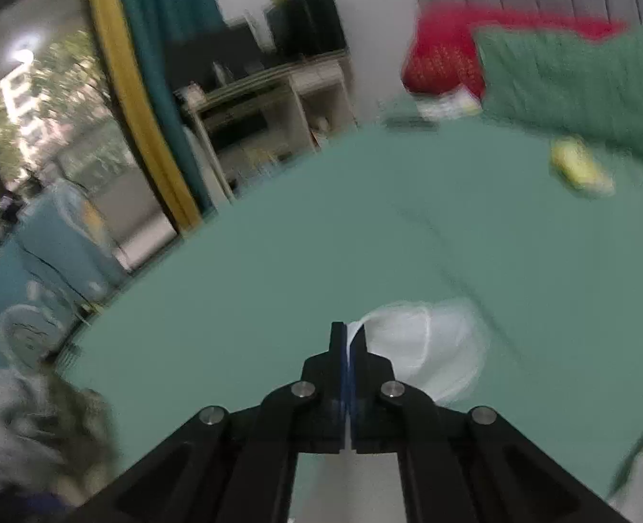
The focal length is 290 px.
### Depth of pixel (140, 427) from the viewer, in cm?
25.5 cm or so.

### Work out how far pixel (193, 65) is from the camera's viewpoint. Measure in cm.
About 114.5 cm.

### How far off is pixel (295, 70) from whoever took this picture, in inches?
47.8 in from the camera.

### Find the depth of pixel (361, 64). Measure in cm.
143.1 cm, roughly.

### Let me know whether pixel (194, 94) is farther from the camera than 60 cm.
Yes.

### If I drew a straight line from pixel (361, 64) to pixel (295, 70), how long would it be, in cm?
My estimate is 48.4 cm.

